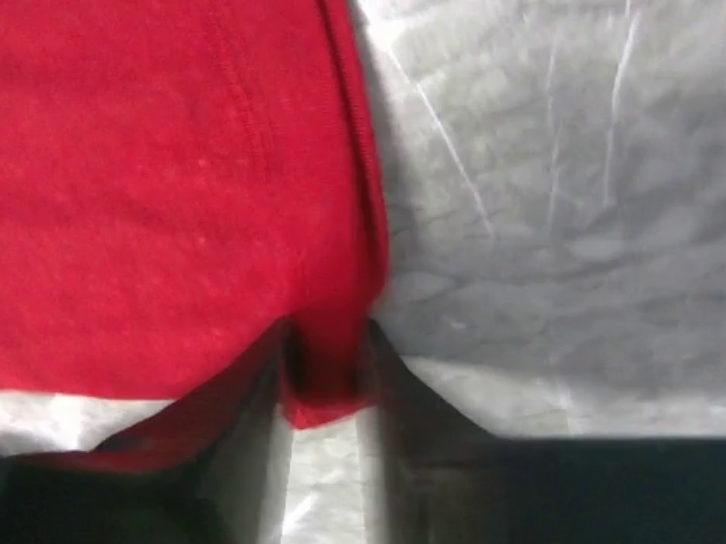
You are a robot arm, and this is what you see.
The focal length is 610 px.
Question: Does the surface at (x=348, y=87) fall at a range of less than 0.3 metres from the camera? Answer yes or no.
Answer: Yes

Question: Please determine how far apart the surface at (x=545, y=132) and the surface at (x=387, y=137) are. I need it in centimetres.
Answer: Approx. 3.1 centimetres

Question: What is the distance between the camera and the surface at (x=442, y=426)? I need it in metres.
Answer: Approx. 0.082 metres

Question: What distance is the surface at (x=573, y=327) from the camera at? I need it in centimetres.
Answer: Approx. 13.5 centimetres

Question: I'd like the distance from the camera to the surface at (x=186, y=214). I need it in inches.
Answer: Approx. 5.7 inches

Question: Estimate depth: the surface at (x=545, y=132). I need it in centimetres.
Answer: Approx. 11.5 centimetres

